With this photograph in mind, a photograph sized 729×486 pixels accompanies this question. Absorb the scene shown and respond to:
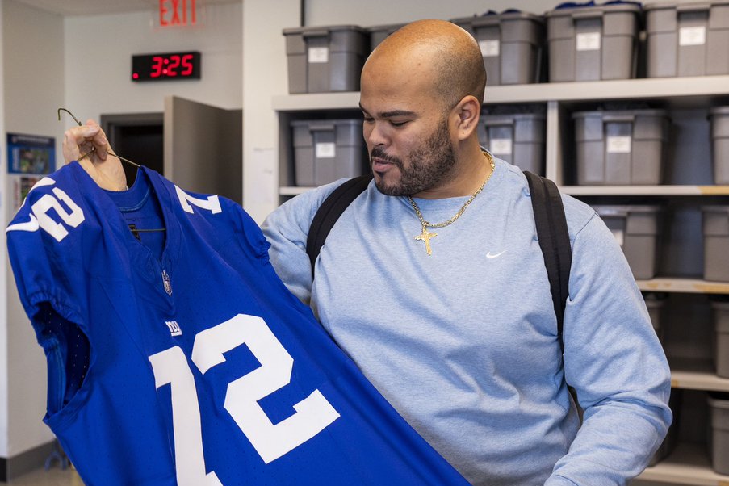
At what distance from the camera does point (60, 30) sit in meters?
5.29

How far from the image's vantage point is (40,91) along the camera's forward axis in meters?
5.12

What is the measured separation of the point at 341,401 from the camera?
4.72ft

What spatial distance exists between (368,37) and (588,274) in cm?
235

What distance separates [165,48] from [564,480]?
14.5ft

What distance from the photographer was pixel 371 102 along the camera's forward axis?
1.48 meters

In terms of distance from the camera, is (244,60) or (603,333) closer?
(603,333)

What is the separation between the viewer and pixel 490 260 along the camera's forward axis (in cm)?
145

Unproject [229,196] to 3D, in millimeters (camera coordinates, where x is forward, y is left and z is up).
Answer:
(4390, 706, 243)

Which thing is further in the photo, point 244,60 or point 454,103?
point 244,60

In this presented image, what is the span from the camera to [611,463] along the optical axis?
1312 millimetres

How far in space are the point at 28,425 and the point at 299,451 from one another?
4.18 m

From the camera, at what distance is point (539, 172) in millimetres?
3309

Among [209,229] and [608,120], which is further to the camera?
[608,120]

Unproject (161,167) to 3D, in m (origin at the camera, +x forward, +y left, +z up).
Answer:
(5.34, 1.29, 0.48)

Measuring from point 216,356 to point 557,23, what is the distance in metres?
2.28

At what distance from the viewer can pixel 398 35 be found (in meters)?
1.50

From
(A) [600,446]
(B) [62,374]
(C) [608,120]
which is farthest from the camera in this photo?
(C) [608,120]

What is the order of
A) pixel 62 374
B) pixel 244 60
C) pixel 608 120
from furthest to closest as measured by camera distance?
pixel 244 60
pixel 608 120
pixel 62 374

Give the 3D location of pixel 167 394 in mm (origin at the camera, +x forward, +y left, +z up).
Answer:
(1280, 303, -233)

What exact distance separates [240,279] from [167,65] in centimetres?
388

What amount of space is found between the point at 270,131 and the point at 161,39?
157 centimetres

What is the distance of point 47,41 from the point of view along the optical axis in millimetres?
5175
